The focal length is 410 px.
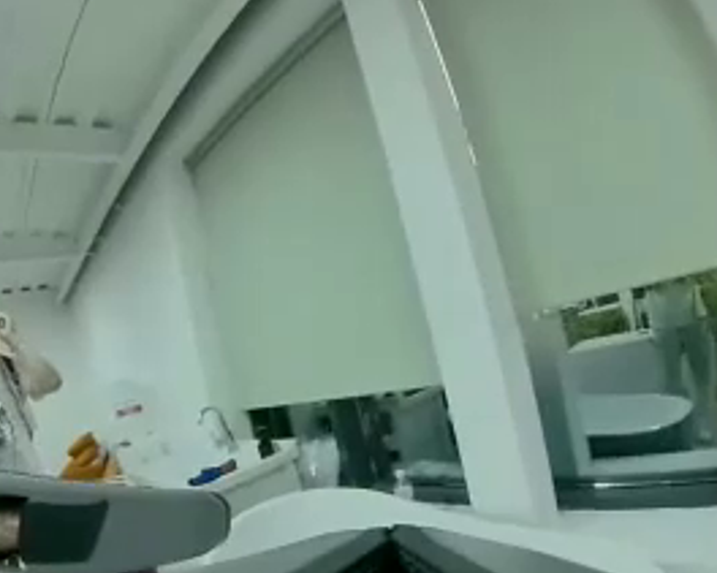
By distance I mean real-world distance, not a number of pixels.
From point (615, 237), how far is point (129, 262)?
318.7 centimetres

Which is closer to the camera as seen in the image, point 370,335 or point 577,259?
point 577,259

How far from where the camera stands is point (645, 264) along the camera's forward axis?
925mm

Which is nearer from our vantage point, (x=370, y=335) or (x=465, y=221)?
(x=465, y=221)

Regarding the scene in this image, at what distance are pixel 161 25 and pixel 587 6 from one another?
188.7 centimetres

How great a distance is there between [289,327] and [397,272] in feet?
2.27

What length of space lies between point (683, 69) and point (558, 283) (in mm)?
679

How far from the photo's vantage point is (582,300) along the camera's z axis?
3.429 feet

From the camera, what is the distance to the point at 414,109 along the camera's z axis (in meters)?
1.26

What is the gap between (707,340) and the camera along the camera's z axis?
1065 mm

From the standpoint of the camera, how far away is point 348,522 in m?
1.31

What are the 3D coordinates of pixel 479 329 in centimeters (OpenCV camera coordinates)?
(34.3, 12.1, 113.3)

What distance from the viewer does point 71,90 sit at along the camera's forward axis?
6.683ft

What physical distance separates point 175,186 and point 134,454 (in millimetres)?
1903

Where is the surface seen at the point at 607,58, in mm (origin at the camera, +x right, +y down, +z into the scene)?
(672, -655, 971)

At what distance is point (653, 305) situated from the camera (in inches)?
47.08

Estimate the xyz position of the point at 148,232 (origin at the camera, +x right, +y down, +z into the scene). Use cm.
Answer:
(-144.0, -39.0, 271.0)

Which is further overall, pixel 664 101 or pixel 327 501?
pixel 327 501

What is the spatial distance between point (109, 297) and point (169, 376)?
1.40 metres

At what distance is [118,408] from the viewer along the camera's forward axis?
2.75 metres

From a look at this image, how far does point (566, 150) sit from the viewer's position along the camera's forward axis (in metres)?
1.07

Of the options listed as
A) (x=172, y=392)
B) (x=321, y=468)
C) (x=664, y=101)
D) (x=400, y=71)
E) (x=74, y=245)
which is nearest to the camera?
(x=664, y=101)

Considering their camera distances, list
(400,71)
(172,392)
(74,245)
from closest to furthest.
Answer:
(400,71), (172,392), (74,245)
